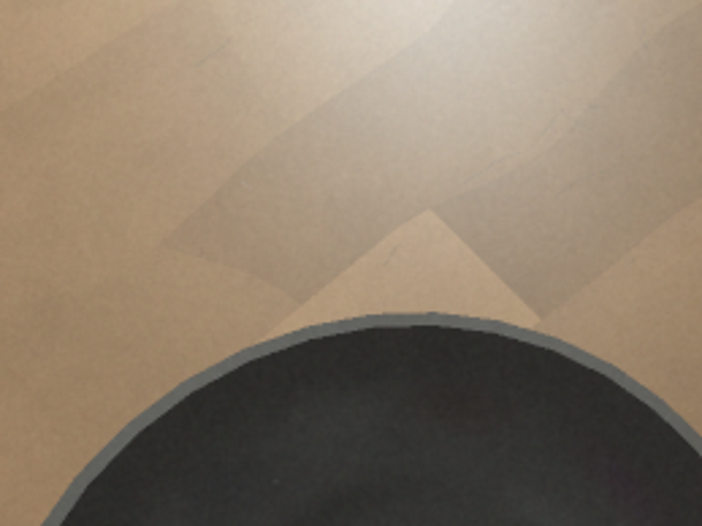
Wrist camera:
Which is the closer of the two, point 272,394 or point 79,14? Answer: Point 272,394.
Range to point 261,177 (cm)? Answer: Around 27.7 centimetres.
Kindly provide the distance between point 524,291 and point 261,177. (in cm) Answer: Around 7.5 centimetres.
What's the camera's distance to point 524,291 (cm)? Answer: Around 25.2 centimetres.
